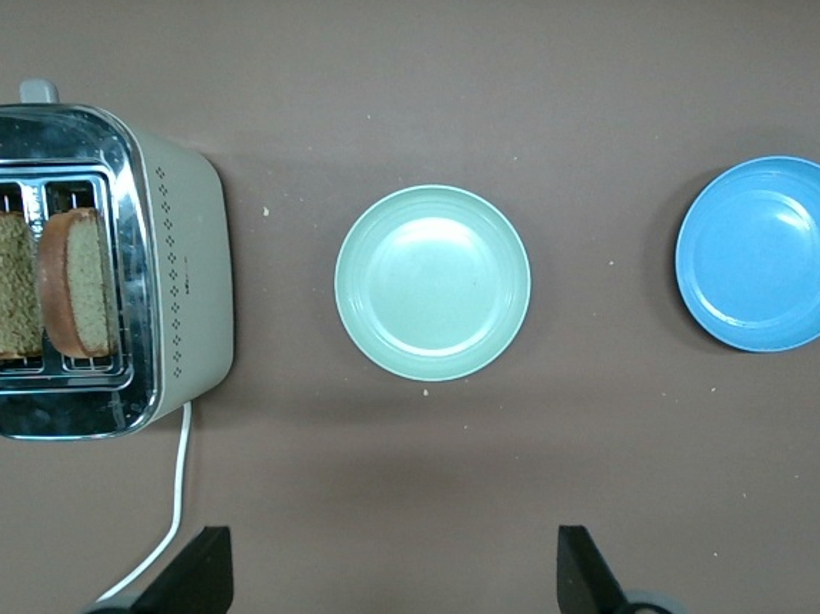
(1) Could you check whether the gripper is right or left of the bread slice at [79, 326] in this image?
A) right B) left
Solution: A
(2) If the bread slice stays put, which way does the mint-green plate at [432, 272] go to reach it, right or left?
A) right B) left
Solution: B
(3) The toaster stays where it is. Does the mint-green plate at [432, 272] need to be moved left or right to reach it?
A) left B) right
Solution: A
(4) Imagine the robot picked up the mint-green plate at [432, 272] and placed it at the toaster. Would it have moved the object closer to the camera or farther from the camera?
A) closer B) farther
Solution: A
(5) i need to know: does the mint-green plate at [432, 272] go farther from the camera or closer to the camera when it's moved to the bread slice?
A) farther B) closer
Solution: B
(6) Tell me whether the toaster needs to go down or up in the image to reach the mint-green plate at [432, 272].
A) up B) down
Solution: B
